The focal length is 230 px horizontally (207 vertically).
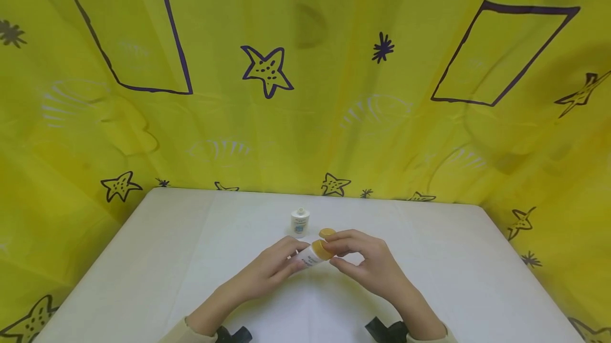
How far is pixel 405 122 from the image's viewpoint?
0.491 metres

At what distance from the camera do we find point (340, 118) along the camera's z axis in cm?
48.5

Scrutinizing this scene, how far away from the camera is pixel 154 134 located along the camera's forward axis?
52.4 cm

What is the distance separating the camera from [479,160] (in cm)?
56.3

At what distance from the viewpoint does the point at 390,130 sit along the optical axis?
20.09 inches

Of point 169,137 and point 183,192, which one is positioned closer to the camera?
point 169,137

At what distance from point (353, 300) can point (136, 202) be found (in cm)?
64.8

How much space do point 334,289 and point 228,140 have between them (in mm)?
439

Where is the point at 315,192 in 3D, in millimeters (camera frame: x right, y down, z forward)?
(41, 69, 675)

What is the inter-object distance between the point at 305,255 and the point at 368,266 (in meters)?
0.114

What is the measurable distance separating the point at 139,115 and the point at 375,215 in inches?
25.27

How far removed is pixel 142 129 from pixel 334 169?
0.476 metres

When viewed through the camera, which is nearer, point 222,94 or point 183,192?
point 222,94

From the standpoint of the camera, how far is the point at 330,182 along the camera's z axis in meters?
0.650

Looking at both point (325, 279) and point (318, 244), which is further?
point (325, 279)

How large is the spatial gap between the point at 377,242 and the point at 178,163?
0.526 m

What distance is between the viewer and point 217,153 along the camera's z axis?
21.93 inches

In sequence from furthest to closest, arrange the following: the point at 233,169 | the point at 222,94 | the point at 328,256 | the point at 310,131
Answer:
the point at 233,169
the point at 310,131
the point at 222,94
the point at 328,256

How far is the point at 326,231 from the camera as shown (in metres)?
0.563

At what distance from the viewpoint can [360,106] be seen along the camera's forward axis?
0.470 m

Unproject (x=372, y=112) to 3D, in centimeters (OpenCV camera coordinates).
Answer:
(15.0, -14.0, 47.7)

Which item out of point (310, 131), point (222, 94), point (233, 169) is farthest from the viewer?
point (233, 169)

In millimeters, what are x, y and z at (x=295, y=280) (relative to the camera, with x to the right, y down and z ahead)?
(-14, 258, 480)
